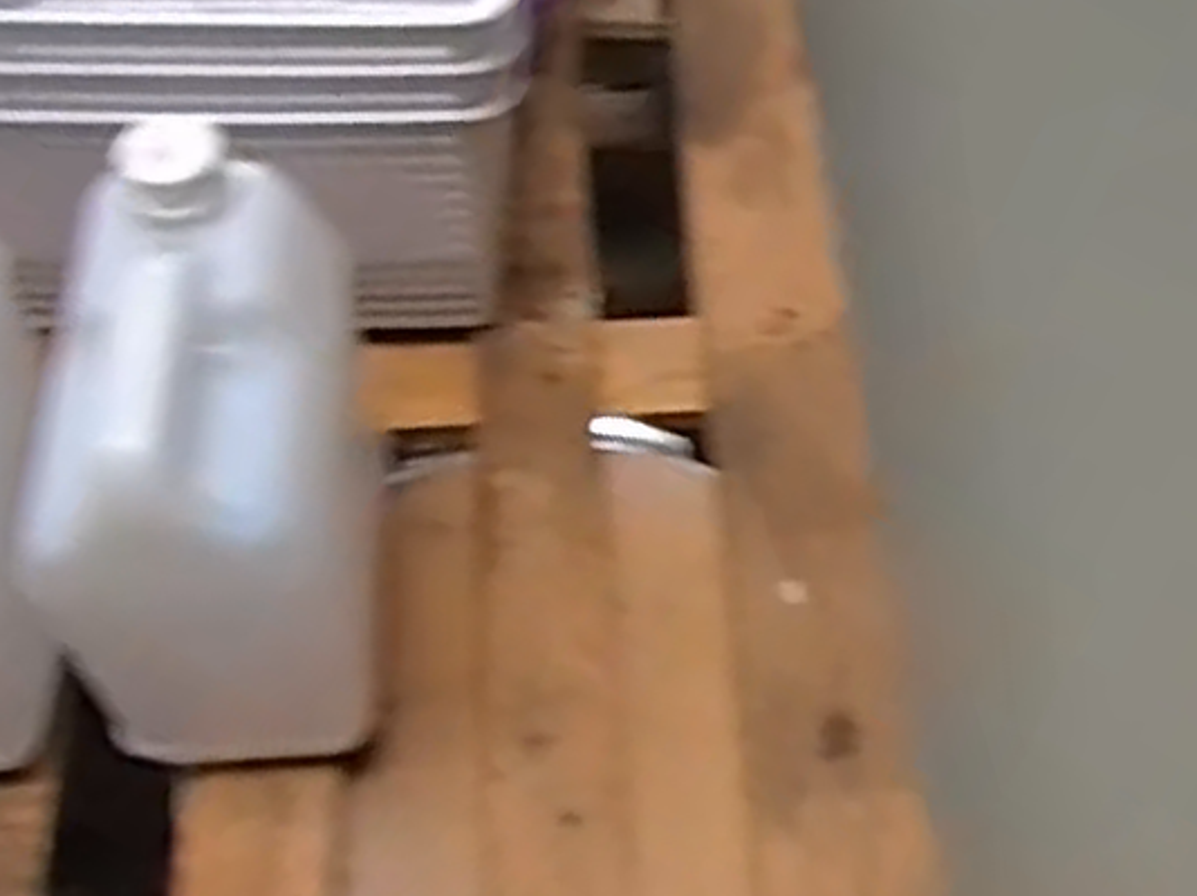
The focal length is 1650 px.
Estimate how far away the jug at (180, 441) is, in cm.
78.3
